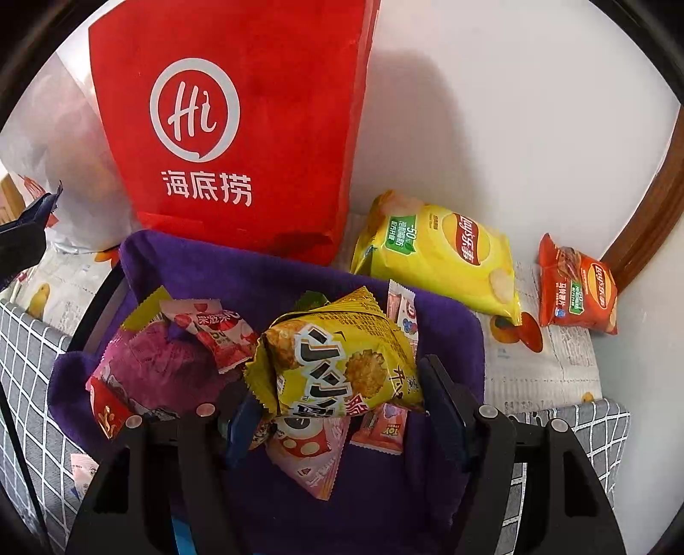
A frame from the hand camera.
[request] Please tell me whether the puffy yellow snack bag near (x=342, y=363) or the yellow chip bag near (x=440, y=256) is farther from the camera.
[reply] yellow chip bag
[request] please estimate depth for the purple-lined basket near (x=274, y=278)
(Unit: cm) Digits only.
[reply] 21.3
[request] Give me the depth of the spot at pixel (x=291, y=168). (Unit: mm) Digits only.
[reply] 155
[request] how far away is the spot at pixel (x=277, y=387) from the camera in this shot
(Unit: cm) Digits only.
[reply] 8.7
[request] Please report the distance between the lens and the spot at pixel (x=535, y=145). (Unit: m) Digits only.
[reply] 0.213
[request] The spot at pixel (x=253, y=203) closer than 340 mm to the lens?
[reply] Yes
